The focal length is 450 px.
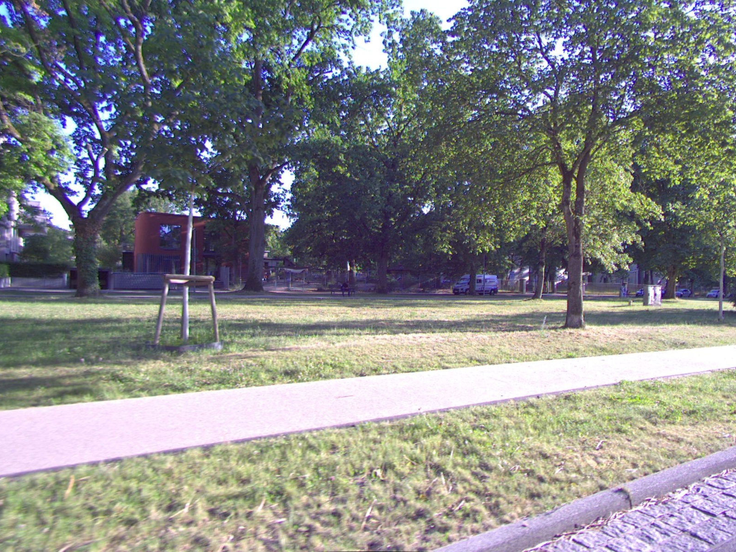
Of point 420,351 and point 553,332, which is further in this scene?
point 553,332

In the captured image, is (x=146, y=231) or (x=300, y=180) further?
(x=146, y=231)

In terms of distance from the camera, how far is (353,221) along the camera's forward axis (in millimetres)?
38723

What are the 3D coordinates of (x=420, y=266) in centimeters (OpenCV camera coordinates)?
(748, -134, 6429)

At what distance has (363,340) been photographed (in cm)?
832

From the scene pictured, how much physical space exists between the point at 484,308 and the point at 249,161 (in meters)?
13.6

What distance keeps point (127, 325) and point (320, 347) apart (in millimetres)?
4468

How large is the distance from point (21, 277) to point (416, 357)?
48.1 metres

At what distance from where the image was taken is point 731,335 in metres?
12.6

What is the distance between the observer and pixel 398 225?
3160cm

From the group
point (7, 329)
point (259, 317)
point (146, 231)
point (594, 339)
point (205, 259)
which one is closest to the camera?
point (7, 329)

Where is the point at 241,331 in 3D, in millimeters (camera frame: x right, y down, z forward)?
(-2451, 1034, 8805)

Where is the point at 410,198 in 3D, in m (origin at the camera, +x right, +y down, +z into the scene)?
(2.82, -4.94, 29.90)

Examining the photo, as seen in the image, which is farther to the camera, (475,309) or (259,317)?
(475,309)

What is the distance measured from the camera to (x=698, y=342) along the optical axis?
35.2 ft

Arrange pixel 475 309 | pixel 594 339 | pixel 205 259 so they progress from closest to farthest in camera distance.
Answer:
pixel 594 339 < pixel 475 309 < pixel 205 259

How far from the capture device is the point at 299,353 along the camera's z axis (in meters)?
6.96

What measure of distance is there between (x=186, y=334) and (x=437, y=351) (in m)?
4.19

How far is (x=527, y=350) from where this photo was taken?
8.46 meters

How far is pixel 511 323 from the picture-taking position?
12106 mm

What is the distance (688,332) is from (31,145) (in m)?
22.4

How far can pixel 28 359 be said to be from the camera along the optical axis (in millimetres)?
5935

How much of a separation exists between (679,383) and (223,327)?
792 centimetres
